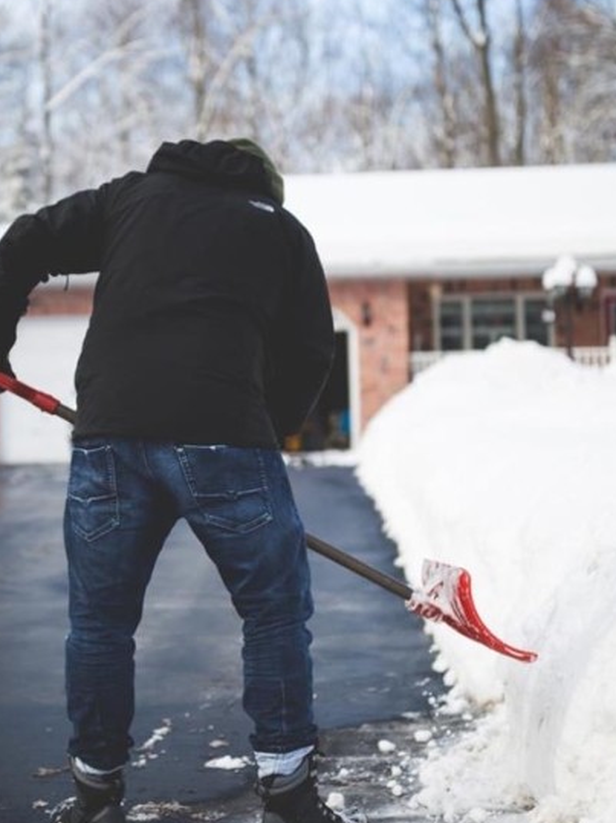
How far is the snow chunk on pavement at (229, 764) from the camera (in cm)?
340.0
